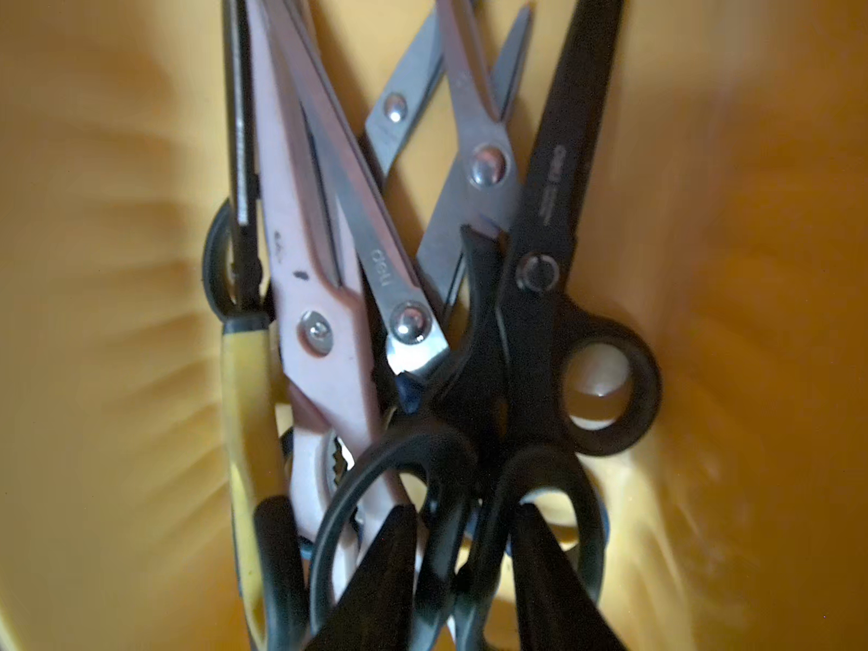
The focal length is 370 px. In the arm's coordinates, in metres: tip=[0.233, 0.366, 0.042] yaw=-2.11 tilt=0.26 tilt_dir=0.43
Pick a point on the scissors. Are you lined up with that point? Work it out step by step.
Scissors: at (481, 462)
Where the gripper would land: (461, 529)
Error right in the image ≈ 0.004 m
Error up in the image ≈ 0.018 m
Image right, in the arm's axes = (cos(yaw), sin(yaw)) = (cos(-2.11), sin(-2.11)) = (-0.513, -0.858)
Image up, in the arm's axes = (-sin(yaw), cos(yaw)) = (0.858, -0.513)
Move = error right × image right + error up × image up = 0.004 × (-0.513, -0.858) + 0.018 × (0.858, -0.513) = (0.013, -0.013) m
Target = tip + move = (0.233, 0.366) + (0.013, -0.013) = (0.246, 0.353) m
Distance to move = √(0.013² + (-0.013)²) = 0.018 m
Lined up (within 0.02 m)? 0.018 < 0.02, so yes
